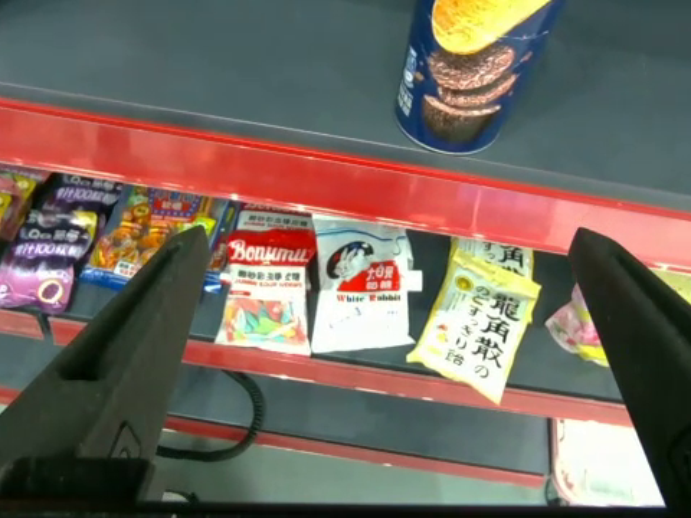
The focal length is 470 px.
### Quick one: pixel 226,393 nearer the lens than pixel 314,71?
Nope

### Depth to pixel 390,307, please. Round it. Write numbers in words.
Sixty-six centimetres

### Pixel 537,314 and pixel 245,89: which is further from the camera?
Pixel 537,314

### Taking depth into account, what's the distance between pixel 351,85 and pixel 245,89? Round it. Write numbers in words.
Seven centimetres

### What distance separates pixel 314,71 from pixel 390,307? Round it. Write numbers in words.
Forty-one centimetres

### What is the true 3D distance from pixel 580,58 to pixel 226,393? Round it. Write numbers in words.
Eighty-seven centimetres

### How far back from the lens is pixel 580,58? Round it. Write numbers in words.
Thirty-three centimetres

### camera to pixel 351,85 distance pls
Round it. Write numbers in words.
Thirty centimetres

